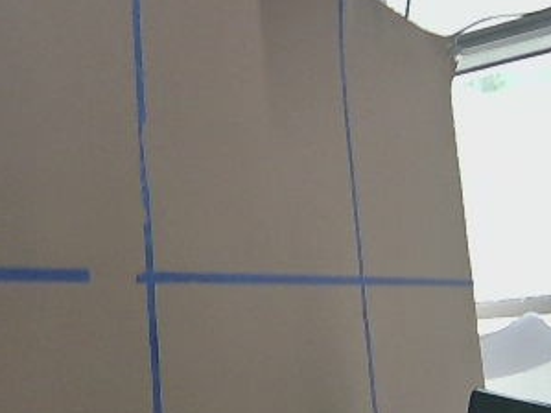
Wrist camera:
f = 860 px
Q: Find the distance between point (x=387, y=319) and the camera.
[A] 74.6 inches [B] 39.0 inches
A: [B]
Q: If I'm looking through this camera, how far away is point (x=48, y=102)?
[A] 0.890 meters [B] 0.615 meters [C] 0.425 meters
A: [B]
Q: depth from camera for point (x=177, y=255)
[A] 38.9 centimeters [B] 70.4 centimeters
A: [B]
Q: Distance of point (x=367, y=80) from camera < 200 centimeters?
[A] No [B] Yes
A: [B]
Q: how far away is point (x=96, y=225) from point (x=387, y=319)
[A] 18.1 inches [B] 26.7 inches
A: [A]
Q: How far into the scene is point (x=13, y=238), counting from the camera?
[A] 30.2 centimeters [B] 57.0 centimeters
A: [B]
